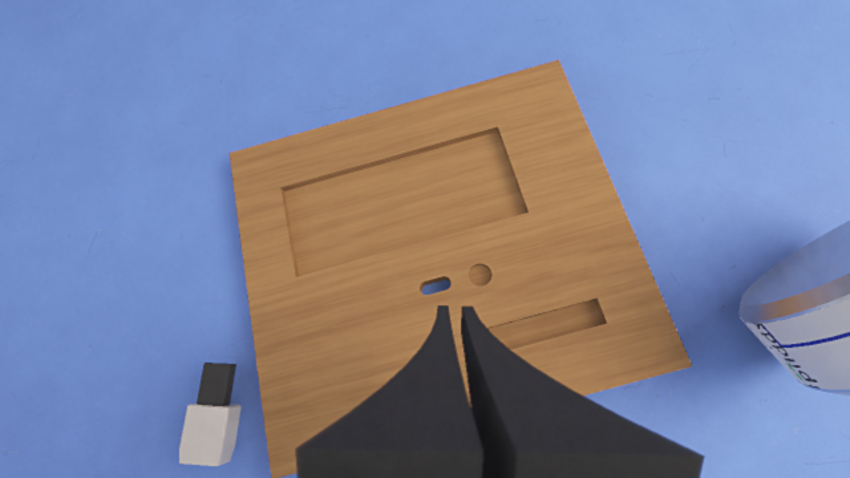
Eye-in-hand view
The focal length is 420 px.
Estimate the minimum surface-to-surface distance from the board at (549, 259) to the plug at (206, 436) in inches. 0.4 inches.
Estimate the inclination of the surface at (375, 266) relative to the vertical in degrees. 90 deg.
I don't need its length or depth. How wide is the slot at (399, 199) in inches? 1.8 inches.
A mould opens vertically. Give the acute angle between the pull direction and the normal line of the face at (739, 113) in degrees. 0 deg.
